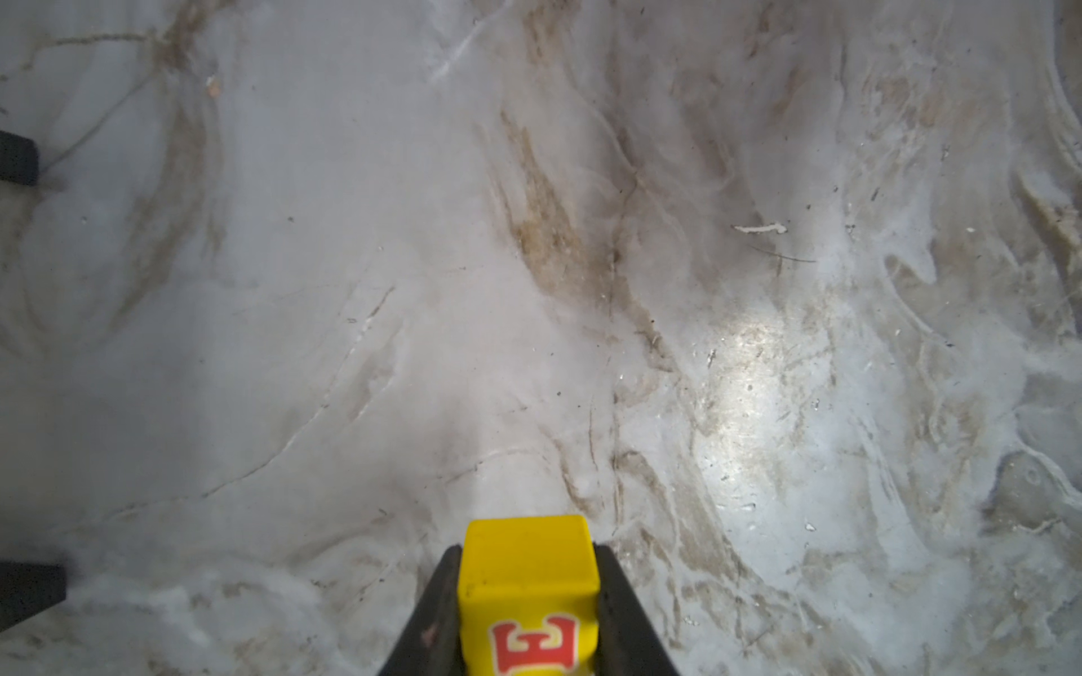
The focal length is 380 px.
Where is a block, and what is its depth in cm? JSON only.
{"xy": [527, 576], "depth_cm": 7.9}
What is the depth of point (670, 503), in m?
0.15
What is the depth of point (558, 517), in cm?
9.2
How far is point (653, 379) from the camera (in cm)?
13.8
